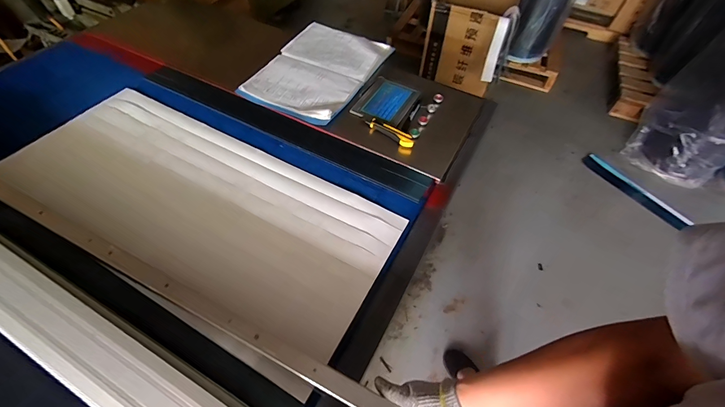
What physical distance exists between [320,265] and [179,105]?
0.66 meters

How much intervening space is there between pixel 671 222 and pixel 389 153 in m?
1.77

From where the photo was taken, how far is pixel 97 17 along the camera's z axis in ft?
5.72

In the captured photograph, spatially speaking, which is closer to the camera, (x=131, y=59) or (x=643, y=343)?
(x=643, y=343)

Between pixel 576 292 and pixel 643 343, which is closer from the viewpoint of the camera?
pixel 643 343

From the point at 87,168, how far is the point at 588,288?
188.7cm

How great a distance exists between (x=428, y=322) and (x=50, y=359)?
1165 mm

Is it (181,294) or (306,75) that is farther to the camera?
(306,75)

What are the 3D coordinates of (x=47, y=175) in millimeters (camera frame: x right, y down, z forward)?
(-705, -62, 742)

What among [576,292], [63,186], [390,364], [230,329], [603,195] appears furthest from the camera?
[603,195]

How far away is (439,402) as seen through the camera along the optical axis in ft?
1.33

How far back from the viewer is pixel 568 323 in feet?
4.56

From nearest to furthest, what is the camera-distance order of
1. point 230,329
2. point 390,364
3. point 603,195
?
1. point 230,329
2. point 390,364
3. point 603,195

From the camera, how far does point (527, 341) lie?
1.33 meters

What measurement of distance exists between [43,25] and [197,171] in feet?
6.26

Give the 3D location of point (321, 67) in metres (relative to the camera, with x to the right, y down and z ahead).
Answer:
(-0.132, -0.434, 1.056)

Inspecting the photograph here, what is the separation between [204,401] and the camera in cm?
41.9

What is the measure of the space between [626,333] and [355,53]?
3.348 ft

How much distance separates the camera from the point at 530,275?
1.47m

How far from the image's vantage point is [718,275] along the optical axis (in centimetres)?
23.5

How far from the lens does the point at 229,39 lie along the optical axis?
1.98 m

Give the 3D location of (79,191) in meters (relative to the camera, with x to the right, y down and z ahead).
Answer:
(-0.632, -0.028, 0.740)

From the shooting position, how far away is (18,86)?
3.304 feet
